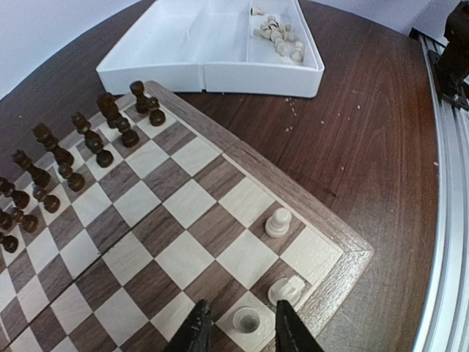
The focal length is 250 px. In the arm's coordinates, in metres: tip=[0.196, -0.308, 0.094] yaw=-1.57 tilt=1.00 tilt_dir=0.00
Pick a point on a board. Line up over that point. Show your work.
Board: pixel (162, 234)
Spot straight below the gripper: (243, 315)
Offset right in the picture ≈ -0.058 m
Offset up in the picture ≈ 0.053 m
Picture right, in the arm's axes = (cos(yaw), sin(yaw)) = (cos(-1.57), sin(-1.57)) = (0.001, -1.000)
Picture up, in the arm's axes = (-sin(yaw), cos(yaw)) = (1.000, 0.001)
Move = offset right × picture right + offset up × picture up = -0.058 × (0.001, -1.000) + 0.053 × (1.000, 0.001) = (0.053, 0.058) m
New position = tip + move = (0.196, -0.308) + (0.053, 0.058) = (0.249, -0.250) m
Distance to move = √(0.053² + 0.058²) = 0.079 m
Lined up to begin with (within 0.02 m)? 0.079 ≥ 0.02, so no
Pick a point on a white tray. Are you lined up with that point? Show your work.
White tray: pixel (191, 45)
Spot straight below the gripper: (243, 315)
Offset right in the picture ≈ -0.079 m
Offset up in the picture ≈ 0.337 m
Picture right, in the arm's axes = (cos(yaw), sin(yaw)) = (cos(-1.57), sin(-1.57)) = (0.001, -1.000)
Picture up, in the arm's axes = (-sin(yaw), cos(yaw)) = (1.000, 0.001)
Move = offset right × picture right + offset up × picture up = -0.079 × (0.001, -1.000) + 0.337 × (1.000, 0.001) = (0.337, 0.079) m
New position = tip + move = (0.196, -0.308) + (0.337, 0.079) = (0.533, -0.229) m
Distance to move = √(0.337² + 0.079²) = 0.346 m
Lined up (within 0.02 m)? 0.346 ≥ 0.02, so no
